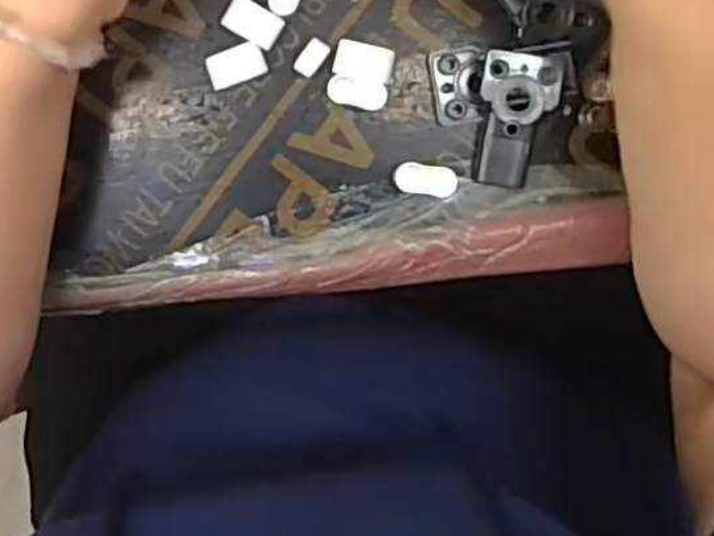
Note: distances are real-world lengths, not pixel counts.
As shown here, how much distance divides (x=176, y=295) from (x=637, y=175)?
20.4cm

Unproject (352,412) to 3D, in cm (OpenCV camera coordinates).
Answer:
(-0.5, 6.1, 40.0)

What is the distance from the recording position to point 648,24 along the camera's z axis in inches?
11.54

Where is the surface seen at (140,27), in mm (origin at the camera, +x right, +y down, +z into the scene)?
(-101, -113, 379)

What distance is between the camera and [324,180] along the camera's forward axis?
0.398 metres

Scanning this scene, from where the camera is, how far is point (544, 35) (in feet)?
1.267

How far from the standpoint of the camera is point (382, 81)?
37.9cm

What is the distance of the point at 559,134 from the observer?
1.318 feet

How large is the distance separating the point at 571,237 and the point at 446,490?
139mm

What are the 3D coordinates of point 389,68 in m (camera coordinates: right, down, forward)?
(0.013, -0.090, 0.381)

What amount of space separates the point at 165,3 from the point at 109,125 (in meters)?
0.064

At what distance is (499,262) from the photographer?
408 mm

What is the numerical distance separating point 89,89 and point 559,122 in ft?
0.712

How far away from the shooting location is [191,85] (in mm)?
385

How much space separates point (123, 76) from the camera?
1.252ft

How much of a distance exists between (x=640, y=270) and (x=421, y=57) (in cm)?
12.8

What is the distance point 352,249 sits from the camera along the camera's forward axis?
401 mm
